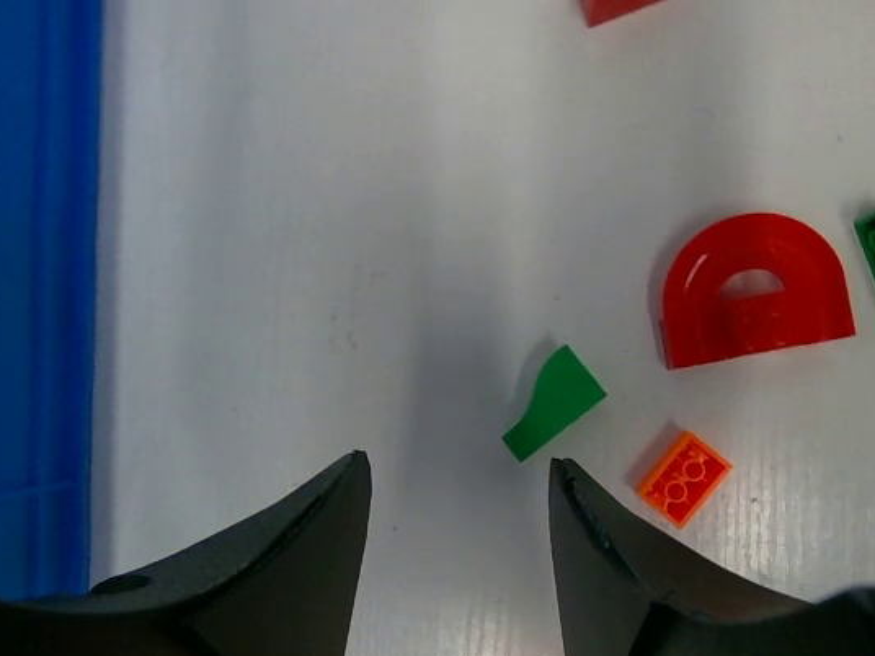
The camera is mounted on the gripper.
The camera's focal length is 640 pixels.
<question>If this image were projected onto a thin translucent screen, which side of the red arch would the green wedge seem to be on, left or right, to someone standing beside the projector?</question>
<answer>left</answer>
<question>If pixels are streamed from the bottom row upward, does the red arch arrive before the small orange brick located at (683, 477)?</question>
<answer>no</answer>
<question>Suppose the red arch and a cup placed at the exact middle of the image trade positions. Which way does the red arch travel, right or left?</question>
<answer>left</answer>
<question>Pulling the small orange brick located at (683, 477) to centre it in the picture: is the leading edge its left or right side?</question>
<answer>left</answer>
<question>Does the small orange brick located at (683, 477) come after or before the image centre in a left-to-right scan?</question>
<answer>after</answer>
